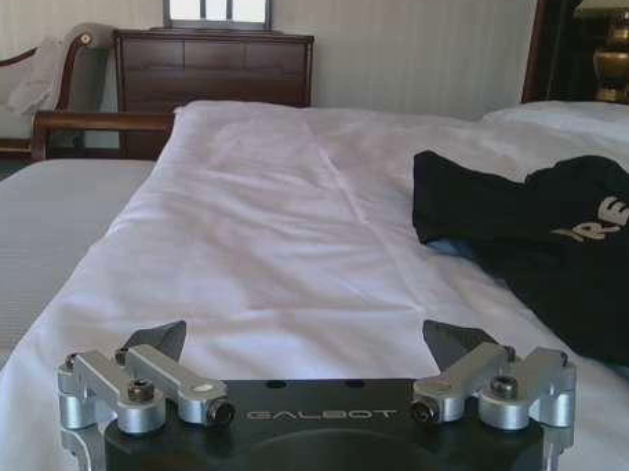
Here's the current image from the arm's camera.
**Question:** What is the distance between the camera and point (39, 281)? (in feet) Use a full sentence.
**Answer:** Seen from the camera, point (39, 281) lies at a depth of 2.7 feet.

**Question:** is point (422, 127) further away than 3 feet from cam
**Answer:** yes

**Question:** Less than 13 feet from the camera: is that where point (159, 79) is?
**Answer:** yes

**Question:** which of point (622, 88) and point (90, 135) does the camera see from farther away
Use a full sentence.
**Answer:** When point (622, 88) and point (90, 135) are compared by camera distance, the farther is point (90, 135).

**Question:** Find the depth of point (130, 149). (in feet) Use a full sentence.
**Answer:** The depth at point (130, 149) is 10.4 feet.

